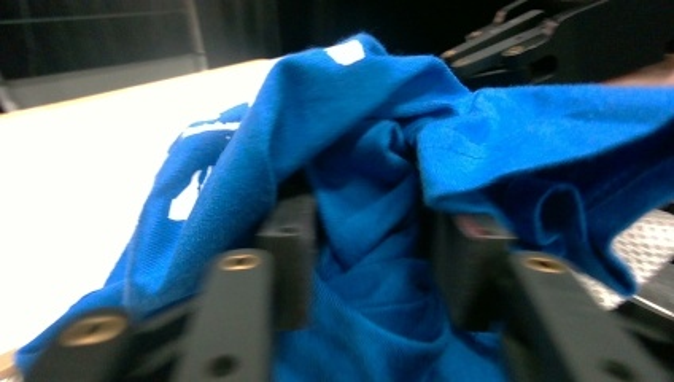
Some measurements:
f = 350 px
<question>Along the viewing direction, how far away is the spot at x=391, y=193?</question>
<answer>9.1 cm.</answer>
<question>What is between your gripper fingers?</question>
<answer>Bunched-up blue cloth</answer>
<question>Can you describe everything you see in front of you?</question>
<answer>A crumpled blue cloth with some white markings is bunched up between dark gripper fingers fitted with brass-coloured screws. Behind it on the left is a bright white surface, and the background is mostly dark. Another dark mechanical part shows at the upper right, with a pale, textured patch below it at the right edge.</answer>
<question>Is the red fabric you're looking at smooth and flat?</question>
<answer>No, the fabric is blue, and it's crumpled into folds.</answer>
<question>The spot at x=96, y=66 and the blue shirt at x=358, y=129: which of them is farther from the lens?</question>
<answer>The spot at x=96, y=66.</answer>
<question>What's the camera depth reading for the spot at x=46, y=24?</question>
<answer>128.7 cm.</answer>
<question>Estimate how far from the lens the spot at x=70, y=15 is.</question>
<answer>131.2 cm.</answer>
